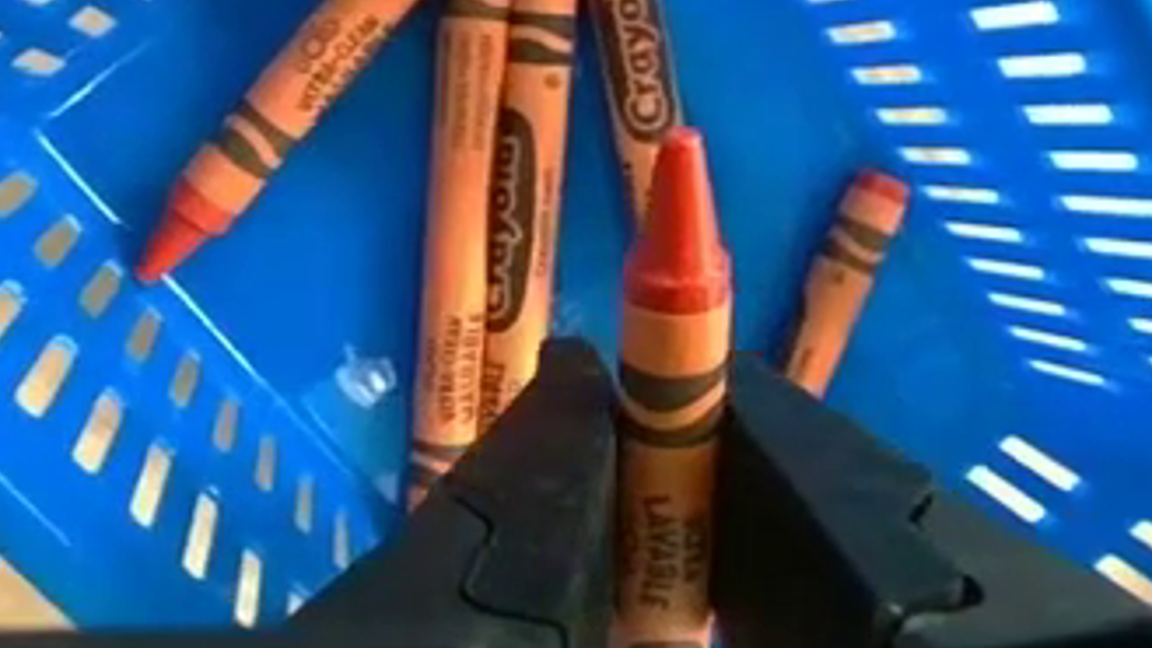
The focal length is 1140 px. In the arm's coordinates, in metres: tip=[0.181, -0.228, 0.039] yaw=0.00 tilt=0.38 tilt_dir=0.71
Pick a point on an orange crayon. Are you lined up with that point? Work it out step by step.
Orange crayon: pixel (677, 316)
Where the gripper would land: (552, 299)
Gap right in the image ≈ -0.009 m, after correcting for the viewing angle (in raw pixels, the point is right of the landing spot)
Gap up in the image ≈ 0.012 m
Image right, in the arm's axes = (cos(yaw), sin(yaw)) = (cos(0.00), sin(0.00)) = (1.000, 0.000)
Image up, in the arm's axes = (-sin(yaw), cos(yaw)) = (0.000, 1.000)
Move = gap right * image right + gap up * image up = -0.009 * (1.000, 0.000) + 0.012 * (0.000, 1.000) = (-0.009, 0.012) m
Target = tip + move = (0.181, -0.228) + (-0.009, 0.012) = (0.172, -0.216) m
Distance to move = sqrt((-0.009)^2 + 0.012^2) = 0.015 m
Lined up (within 0.02 m)? 0.015 < 0.02, so yes
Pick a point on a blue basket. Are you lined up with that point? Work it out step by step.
Blue basket: pixel (1066, 92)
Where the gripper would land: (552, 299)
Gap right in the image ≈ 0.052 m
Gap up in the image ≈ 0.028 m
Image right, in the arm's axes = (cos(yaw), sin(yaw)) = (cos(0.00), sin(0.00)) = (1.000, 0.000)
Image up, in the arm's axes = (-sin(yaw), cos(yaw)) = (0.000, 1.000)
Move = gap right * image right + gap up * image up = 0.052 * (1.000, 0.000) + 0.028 * (0.000, 1.000) = (0.052, 0.028) m
Target = tip + move = (0.181, -0.228) + (0.052, 0.028) = (0.233, -0.200) m
Distance to move = sqrt(0.052^2 + 0.028^2) = 0.059 m
Lined up (within 0.02 m)? 0.059 >= 0.02, so no
